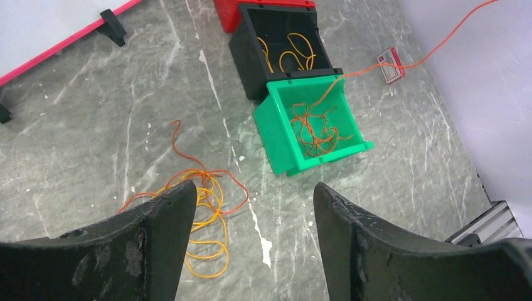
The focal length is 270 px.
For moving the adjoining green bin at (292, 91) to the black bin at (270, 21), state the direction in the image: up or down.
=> Up
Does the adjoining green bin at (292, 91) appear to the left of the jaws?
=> No
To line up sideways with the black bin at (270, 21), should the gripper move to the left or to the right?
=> Right
